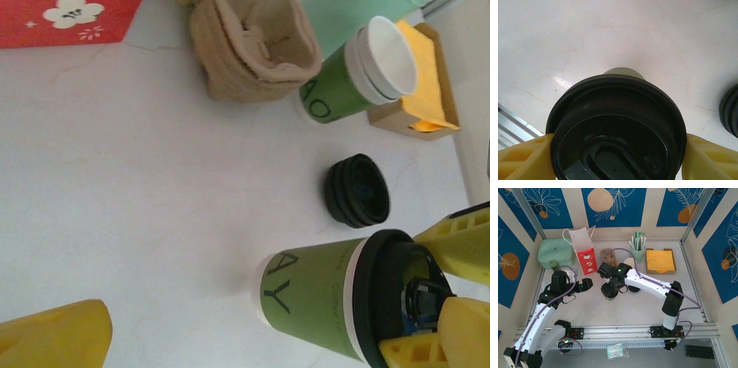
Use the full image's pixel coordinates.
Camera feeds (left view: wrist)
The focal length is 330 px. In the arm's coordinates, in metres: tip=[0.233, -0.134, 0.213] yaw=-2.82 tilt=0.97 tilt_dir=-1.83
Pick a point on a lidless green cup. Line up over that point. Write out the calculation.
Lidless green cup: pixel (353, 72)
Spot straight below the gripper: (105, 306)
Offset right in the image ≈ 0.183 m
Offset up in the image ≈ 0.227 m
Image right, in the arm's axes = (cos(yaw), sin(yaw)) = (cos(-2.82), sin(-2.82)) = (-0.949, -0.316)
Image up, in the arm's axes = (-sin(yaw), cos(yaw)) = (0.316, -0.949)
Move = offset right · image right + offset up · image up = 0.183 · (-0.949, -0.316) + 0.227 · (0.316, -0.949) = (-0.102, -0.273) m
Target = tip + move = (0.233, -0.134) + (-0.102, -0.273) = (0.131, -0.407) m
Length of the move = √((-0.102)² + (-0.273)²) = 0.291 m
Lined up before moving (within 0.02 m)? 0.291 ≥ 0.02, so no
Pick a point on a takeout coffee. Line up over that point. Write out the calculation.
Takeout coffee: pixel (318, 294)
Spot straight below the gripper: (105, 306)
Offset right in the image ≈ 0.094 m
Offset up in the image ≈ 0.007 m
Image right, in the arm's axes = (cos(yaw), sin(yaw)) = (cos(-2.82), sin(-2.82)) = (-0.949, -0.316)
Image up, in the arm's axes = (-sin(yaw), cos(yaw)) = (0.316, -0.949)
Move = offset right · image right + offset up · image up = 0.094 · (-0.949, -0.316) + 0.007 · (0.316, -0.949) = (-0.087, -0.036) m
Target = tip + move = (0.233, -0.134) + (-0.087, -0.036) = (0.146, -0.170) m
Length of the move = √((-0.087)² + (-0.036)²) = 0.094 m
Lined up before moving (within 0.02 m)? 0.094 ≥ 0.02, so no
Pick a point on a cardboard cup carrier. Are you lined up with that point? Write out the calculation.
Cardboard cup carrier: pixel (252, 43)
Spot straight below the gripper: (105, 306)
Offset right in the image ≈ 0.090 m
Offset up in the image ≈ 0.249 m
Image right, in the arm's axes = (cos(yaw), sin(yaw)) = (cos(-2.82), sin(-2.82)) = (-0.949, -0.316)
Image up, in the arm's axes = (-sin(yaw), cos(yaw)) = (0.316, -0.949)
Move = offset right · image right + offset up · image up = 0.090 · (-0.949, -0.316) + 0.249 · (0.316, -0.949) = (-0.007, -0.265) m
Target = tip + move = (0.233, -0.134) + (-0.007, -0.265) = (0.226, -0.399) m
Length of the move = √((-0.007)² + (-0.265)²) = 0.265 m
Lined up (within 0.02 m)? 0.265 ≥ 0.02, so no
